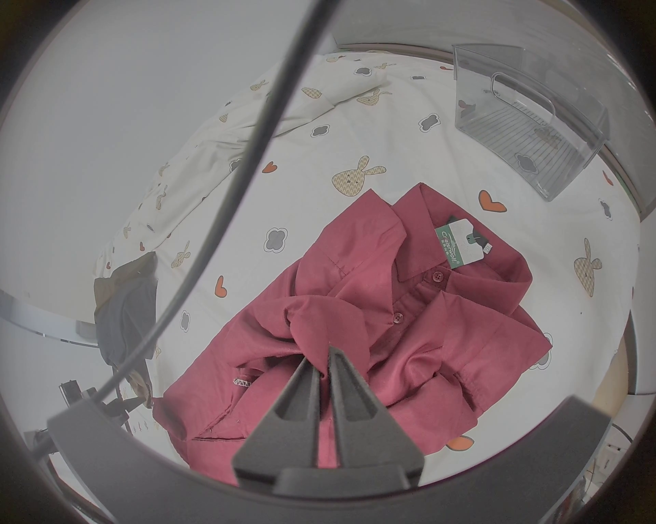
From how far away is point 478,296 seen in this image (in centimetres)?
13.4

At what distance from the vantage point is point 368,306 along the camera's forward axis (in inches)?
6.33

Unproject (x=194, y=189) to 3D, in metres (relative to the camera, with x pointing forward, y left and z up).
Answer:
(0.417, 0.386, 0.212)

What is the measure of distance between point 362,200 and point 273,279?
166 mm

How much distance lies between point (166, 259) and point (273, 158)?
16.86 inches

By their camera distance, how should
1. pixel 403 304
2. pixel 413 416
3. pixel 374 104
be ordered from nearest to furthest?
pixel 413 416
pixel 403 304
pixel 374 104

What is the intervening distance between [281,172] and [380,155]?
0.195 m

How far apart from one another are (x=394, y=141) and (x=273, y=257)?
0.283 meters

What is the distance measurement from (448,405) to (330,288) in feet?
0.521

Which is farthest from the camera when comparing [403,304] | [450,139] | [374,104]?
[374,104]

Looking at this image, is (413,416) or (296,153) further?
(296,153)

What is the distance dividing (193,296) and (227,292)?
4.64 inches

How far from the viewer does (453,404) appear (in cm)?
10.1

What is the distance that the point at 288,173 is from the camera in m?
0.321

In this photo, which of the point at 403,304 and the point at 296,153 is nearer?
the point at 403,304

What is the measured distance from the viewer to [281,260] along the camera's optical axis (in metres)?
0.262

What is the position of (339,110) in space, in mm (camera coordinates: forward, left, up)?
(341, -28, 360)

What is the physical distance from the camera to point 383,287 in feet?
0.522

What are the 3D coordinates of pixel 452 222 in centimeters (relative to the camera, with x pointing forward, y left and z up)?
(17.7, -14.4, 4.6)

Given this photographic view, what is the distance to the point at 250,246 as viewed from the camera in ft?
0.969

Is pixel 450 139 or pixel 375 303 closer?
pixel 375 303

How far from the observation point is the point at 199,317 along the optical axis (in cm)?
29.4

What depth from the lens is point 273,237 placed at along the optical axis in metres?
0.282
